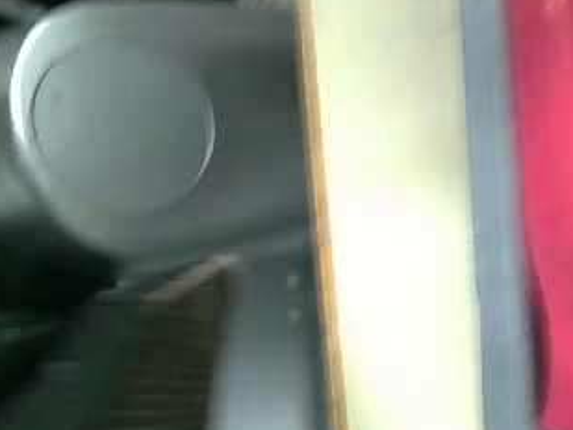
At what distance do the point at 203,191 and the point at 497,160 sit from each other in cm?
14.5

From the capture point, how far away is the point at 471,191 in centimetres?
11.6

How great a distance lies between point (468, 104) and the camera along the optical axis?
11.7cm

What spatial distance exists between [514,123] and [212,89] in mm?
152

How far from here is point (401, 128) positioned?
133 millimetres

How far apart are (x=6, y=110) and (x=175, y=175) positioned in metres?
0.050

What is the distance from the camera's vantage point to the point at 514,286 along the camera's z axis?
11.2cm

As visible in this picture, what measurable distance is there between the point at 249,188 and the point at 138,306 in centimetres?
18.0

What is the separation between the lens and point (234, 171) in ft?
0.824

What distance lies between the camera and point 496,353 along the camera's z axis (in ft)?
0.374

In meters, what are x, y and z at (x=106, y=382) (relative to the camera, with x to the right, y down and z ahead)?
(-0.016, 0.015, 0.067)

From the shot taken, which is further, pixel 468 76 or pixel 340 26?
pixel 340 26

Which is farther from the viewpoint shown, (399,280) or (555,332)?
(399,280)

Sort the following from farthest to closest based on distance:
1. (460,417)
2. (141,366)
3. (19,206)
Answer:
(19,206)
(460,417)
(141,366)

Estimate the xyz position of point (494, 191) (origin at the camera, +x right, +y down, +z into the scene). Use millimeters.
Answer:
(33, -4, 113)

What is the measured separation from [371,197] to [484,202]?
0.026 metres

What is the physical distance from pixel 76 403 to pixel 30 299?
0.190m

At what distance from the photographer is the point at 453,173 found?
0.128 m

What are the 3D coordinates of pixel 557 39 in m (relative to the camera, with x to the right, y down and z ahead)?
(0.041, -0.027, 0.106)

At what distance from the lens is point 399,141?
133 millimetres

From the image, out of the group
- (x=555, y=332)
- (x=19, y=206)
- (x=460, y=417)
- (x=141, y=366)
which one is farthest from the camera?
(x=19, y=206)

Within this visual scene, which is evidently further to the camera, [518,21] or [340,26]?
[340,26]

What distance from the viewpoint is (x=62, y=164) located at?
223mm
